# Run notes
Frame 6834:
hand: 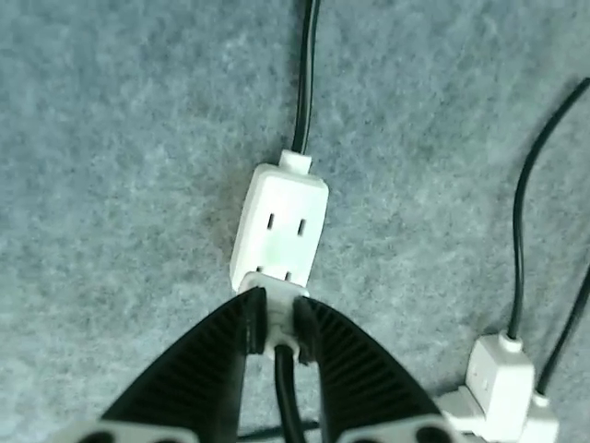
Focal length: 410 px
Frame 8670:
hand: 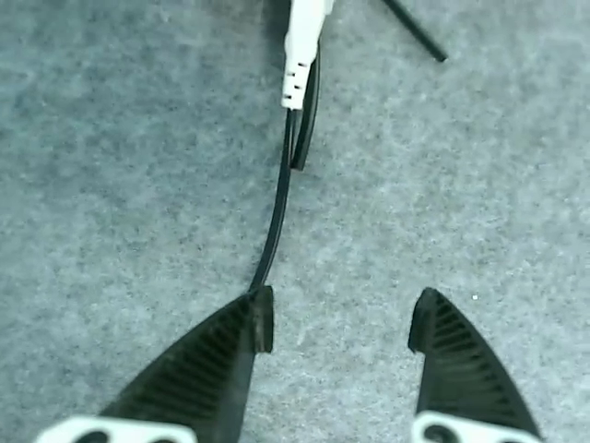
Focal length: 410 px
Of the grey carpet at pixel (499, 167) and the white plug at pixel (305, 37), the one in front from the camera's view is the white plug.
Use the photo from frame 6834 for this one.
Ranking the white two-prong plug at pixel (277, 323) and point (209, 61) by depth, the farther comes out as point (209, 61).
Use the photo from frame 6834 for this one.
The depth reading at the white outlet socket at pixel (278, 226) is 152 mm.
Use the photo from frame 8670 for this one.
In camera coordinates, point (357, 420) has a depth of 183 mm.
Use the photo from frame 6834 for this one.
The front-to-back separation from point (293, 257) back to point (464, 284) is 51 mm.
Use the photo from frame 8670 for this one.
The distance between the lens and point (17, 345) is 172 mm.
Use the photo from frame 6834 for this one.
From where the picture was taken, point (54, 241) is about 154 mm away.
